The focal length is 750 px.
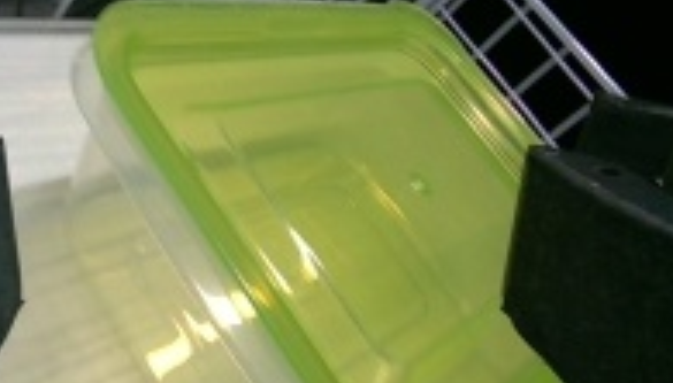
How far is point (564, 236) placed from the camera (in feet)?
0.344

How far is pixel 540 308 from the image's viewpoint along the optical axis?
0.361ft

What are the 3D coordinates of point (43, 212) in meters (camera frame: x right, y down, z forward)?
(-0.171, 0.012, 0.418)

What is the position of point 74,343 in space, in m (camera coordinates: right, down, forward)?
(-0.139, 0.081, 0.379)

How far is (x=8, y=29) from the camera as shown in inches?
19.54

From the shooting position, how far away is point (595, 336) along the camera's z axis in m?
0.098

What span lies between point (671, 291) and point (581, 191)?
0.76 inches

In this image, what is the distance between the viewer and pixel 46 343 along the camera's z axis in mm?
368

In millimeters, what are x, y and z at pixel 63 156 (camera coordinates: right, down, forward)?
(-173, -22, 456)

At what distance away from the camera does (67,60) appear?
516 mm

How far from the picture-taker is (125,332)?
1.335 ft

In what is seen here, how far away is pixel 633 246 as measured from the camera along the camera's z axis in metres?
0.091

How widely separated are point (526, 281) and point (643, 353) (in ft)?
0.088

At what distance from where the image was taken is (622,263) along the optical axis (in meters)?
0.093
